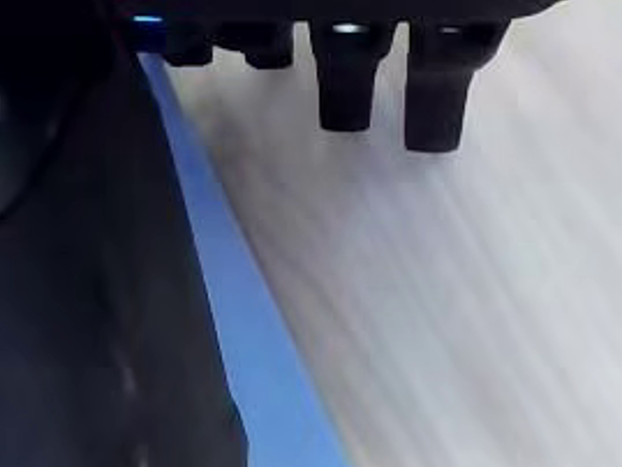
Prompt: So how far is the surface at 433,89 from the surface at 512,47 in millimeters? Roughly is fine.
Response: 25 mm

Prompt: I'm trying to figure out how much farther back the surface at 512,47 is than the surface at 384,10. Any idea?
(A) 54 mm
(B) 80 mm
Response: B

Prompt: Checking: how far is the surface at 347,72 from my camera right now?
(A) 81 mm
(B) 143 mm
Response: B

Prompt: Who's farther from the camera here, the surface at 380,137 or the surface at 311,428?
(A) the surface at 380,137
(B) the surface at 311,428
Response: A

